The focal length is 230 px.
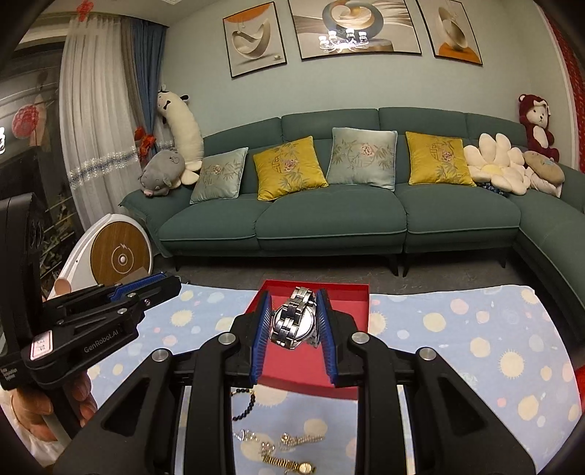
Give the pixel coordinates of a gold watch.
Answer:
[293, 464]

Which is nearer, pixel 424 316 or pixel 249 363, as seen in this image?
pixel 249 363

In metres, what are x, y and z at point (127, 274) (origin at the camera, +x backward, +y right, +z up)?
(-1.061, -0.981, -0.220)

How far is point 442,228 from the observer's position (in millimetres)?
825

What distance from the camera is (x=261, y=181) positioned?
1.37m

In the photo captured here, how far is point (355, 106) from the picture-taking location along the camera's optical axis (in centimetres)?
140.6

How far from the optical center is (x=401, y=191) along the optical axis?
108.3 centimetres

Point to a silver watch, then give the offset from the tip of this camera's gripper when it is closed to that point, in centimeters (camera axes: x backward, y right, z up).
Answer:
(294, 322), offset (1.7, 0.0, -0.8)

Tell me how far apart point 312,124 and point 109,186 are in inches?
62.38

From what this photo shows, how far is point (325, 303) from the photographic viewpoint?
0.10 m

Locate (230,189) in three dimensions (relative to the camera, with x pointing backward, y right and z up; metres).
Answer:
(-1.409, -0.408, 0.314)

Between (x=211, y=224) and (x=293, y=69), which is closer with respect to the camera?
(x=211, y=224)

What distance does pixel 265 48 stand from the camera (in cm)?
133.6

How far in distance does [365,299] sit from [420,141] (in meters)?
1.18

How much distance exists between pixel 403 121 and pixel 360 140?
1.352ft

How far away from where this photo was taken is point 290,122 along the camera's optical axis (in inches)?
58.69

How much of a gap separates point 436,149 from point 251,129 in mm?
1306

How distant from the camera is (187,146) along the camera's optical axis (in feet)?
5.54

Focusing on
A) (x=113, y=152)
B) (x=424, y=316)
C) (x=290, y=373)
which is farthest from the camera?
(x=113, y=152)
